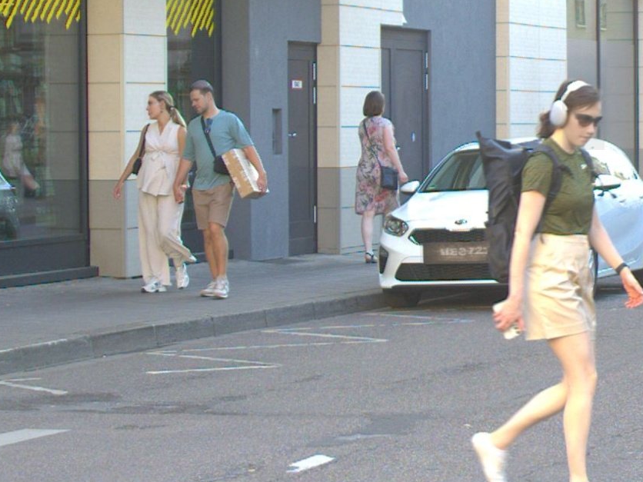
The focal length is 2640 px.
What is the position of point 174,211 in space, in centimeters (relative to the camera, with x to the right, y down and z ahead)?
(-121, -24, 2192)

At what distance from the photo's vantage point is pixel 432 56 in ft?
99.0

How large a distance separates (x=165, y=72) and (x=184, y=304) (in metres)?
2.50

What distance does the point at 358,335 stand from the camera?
20827mm

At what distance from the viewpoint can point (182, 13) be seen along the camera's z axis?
2361cm

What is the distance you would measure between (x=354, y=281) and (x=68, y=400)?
32.0ft

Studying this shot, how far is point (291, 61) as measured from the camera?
26239 millimetres

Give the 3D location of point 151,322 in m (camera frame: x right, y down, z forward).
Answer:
(-1.29, 0.62, 20.07)

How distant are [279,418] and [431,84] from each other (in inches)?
614

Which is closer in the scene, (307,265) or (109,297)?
(109,297)

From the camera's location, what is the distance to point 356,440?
13.7 metres

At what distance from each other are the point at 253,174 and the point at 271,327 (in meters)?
1.84

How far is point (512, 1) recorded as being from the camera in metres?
32.8

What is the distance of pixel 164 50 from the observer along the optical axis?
76.5 ft

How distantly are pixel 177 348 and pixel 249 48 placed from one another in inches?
308

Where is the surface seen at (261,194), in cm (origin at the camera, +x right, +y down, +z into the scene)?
(-49, -37, 2150)

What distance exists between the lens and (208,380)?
17147 mm

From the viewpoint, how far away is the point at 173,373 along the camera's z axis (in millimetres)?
17741

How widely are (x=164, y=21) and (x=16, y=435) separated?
962 centimetres
